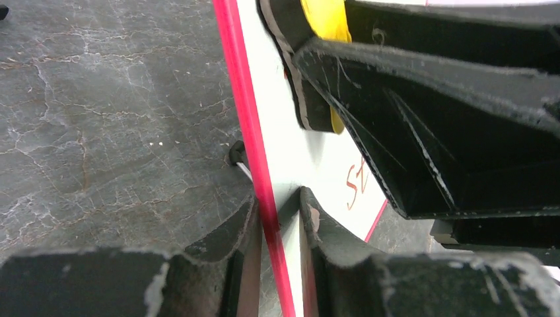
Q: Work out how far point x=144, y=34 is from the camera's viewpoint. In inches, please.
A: Roughly 9.7 in
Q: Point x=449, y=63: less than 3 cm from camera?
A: Nope
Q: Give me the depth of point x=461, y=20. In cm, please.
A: Roughly 9.4 cm
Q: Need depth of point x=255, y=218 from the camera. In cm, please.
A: Roughly 10.6 cm
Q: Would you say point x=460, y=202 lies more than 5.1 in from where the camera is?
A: Nope
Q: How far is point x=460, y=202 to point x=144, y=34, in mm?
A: Roughly 265 mm
